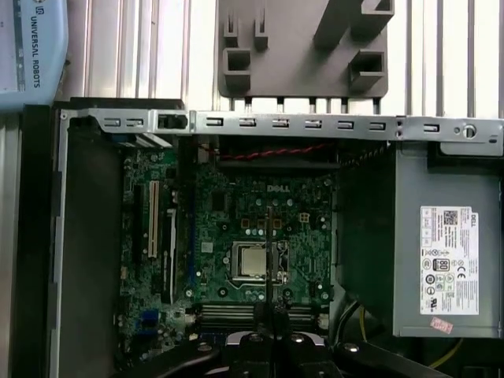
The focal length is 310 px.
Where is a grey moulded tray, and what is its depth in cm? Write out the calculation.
Location: (284, 47)
Edge pixels: (216, 48), (386, 48)
Apparent size = 386 − 216 = 170 px
Physical size ≈ 20.6 cm
Distance from the camera = focal length × physical size / apparent size = 310 × 20.6 / 170 = 37.6 cm
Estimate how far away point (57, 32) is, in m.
0.34
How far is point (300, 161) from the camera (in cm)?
22.3
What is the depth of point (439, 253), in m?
0.22
